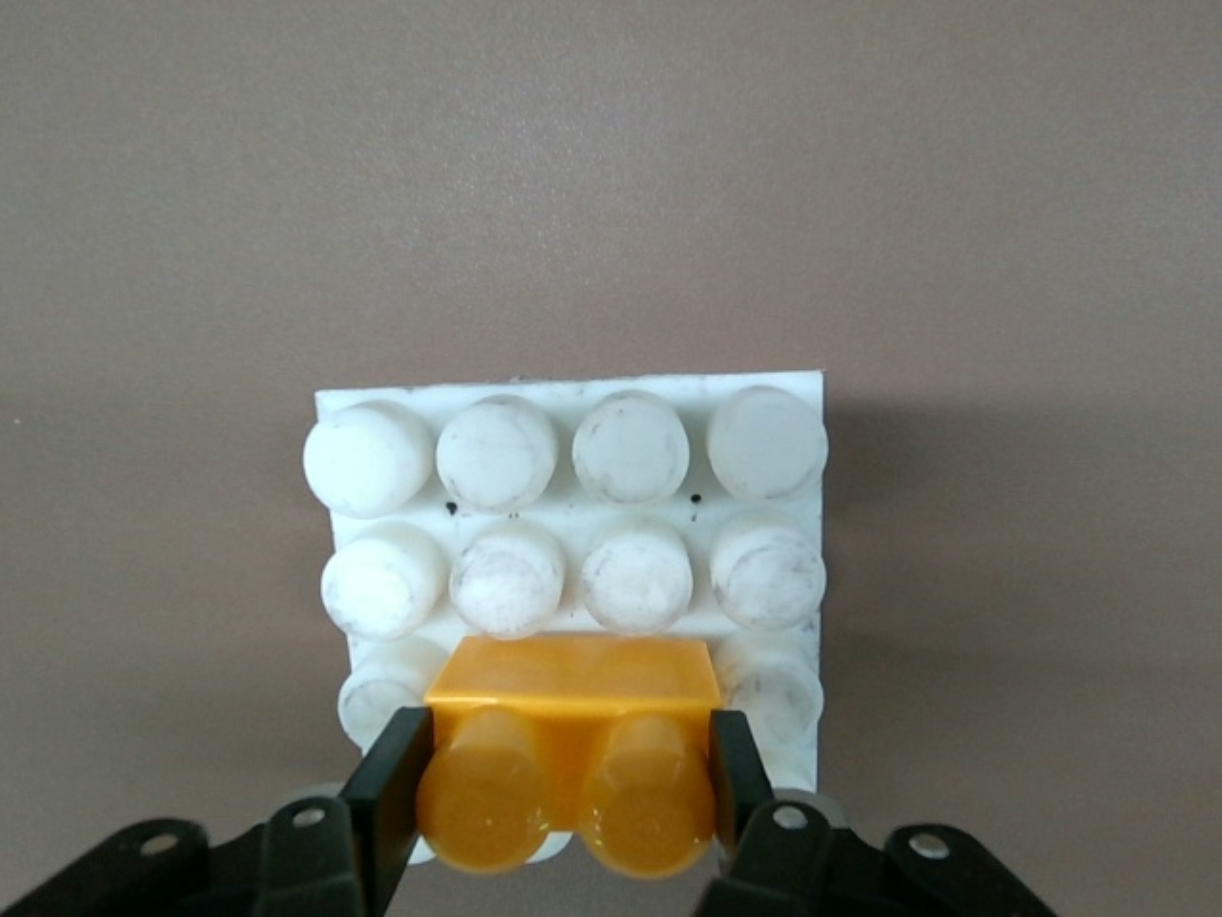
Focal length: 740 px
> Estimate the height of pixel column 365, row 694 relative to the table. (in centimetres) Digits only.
2.3
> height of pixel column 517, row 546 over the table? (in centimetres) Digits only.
1.9
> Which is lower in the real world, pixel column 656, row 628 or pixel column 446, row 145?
pixel column 446, row 145
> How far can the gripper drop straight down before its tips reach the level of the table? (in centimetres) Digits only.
4.4
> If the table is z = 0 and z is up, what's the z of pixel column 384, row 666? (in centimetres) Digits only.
2.0
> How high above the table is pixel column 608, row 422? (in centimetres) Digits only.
2.0
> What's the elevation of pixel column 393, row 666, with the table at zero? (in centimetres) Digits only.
2.0
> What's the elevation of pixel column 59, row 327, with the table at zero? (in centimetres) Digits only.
0.0
